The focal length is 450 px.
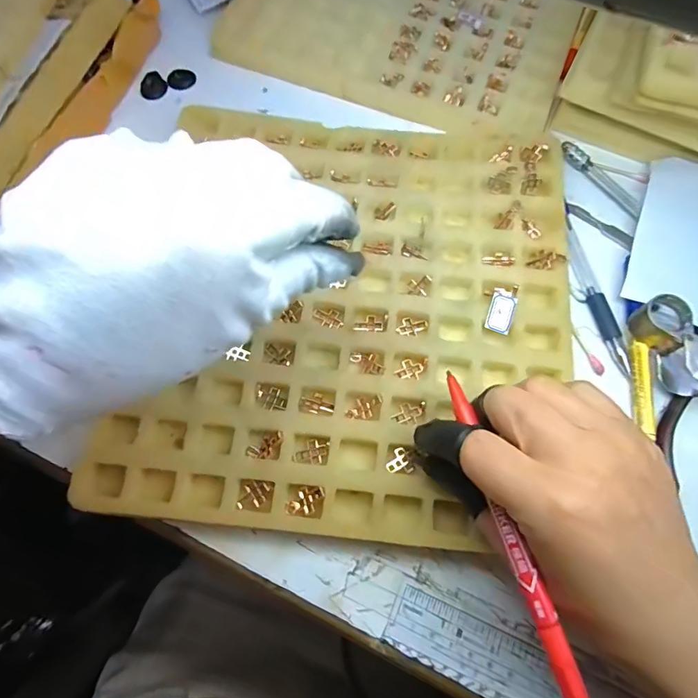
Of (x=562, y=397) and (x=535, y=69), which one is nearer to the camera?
(x=562, y=397)

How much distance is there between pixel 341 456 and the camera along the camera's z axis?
9.29 inches

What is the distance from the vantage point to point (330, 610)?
0.22m

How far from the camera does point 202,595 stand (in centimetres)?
44.9

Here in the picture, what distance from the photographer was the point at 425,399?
24.7 centimetres

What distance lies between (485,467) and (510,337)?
0.349 feet

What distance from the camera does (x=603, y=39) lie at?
29.1cm

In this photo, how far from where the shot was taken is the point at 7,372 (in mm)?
112

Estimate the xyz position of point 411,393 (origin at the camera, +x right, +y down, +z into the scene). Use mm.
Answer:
(34, 24, 247)

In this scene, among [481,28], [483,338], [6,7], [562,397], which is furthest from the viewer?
[481,28]

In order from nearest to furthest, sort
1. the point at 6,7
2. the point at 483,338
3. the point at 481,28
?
the point at 483,338 → the point at 6,7 → the point at 481,28

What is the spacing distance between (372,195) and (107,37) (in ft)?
0.66

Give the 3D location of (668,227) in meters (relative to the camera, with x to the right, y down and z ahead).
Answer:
(0.214, -0.082, 0.298)

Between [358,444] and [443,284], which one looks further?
[443,284]

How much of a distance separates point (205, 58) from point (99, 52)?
3.11 inches

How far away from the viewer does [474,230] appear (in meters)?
0.29

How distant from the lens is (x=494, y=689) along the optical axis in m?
0.21

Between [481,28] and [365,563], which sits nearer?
[365,563]

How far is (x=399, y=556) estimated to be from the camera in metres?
0.23

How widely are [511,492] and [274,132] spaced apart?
26.4 cm

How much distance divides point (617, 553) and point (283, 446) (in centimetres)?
15.2

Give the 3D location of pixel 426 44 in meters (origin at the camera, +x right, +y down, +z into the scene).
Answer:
(0.058, -0.230, 0.334)

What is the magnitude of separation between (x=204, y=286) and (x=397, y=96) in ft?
0.88
